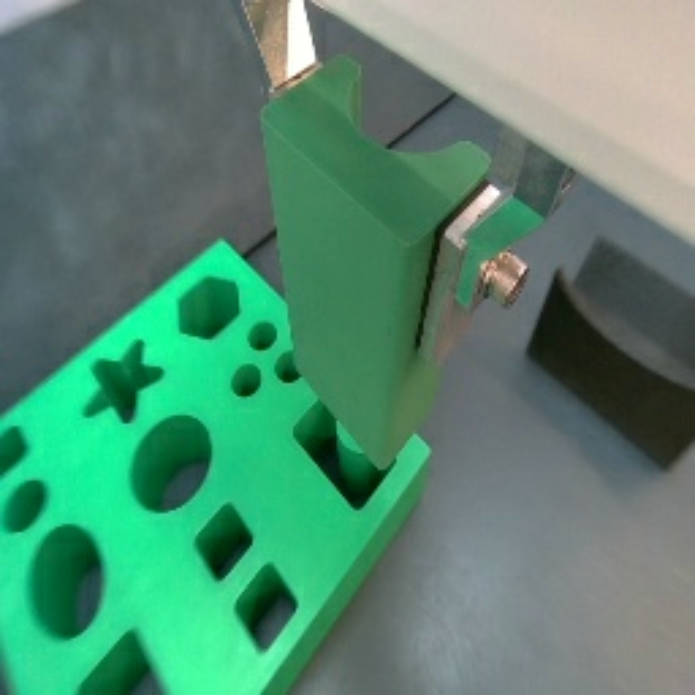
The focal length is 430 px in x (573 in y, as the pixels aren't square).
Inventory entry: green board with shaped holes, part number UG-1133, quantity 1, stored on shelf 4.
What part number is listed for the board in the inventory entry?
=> UG-1133
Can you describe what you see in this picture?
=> A green block with a curved notch is held above a bright green board full of differently shaped holes, with a dark curved piece lying on the grey surface nearby.
Find the distance between the surface at [370, 424] and the camera.
=> about 16.7 cm
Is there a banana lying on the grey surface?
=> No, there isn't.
What depth does the camera see the green board located at [191, 424] at?
=> about 29.6 cm
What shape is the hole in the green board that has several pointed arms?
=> A star
how far is the surface at [468, 419] from the green board located at [191, 424] in real life
=> about 21.0 cm
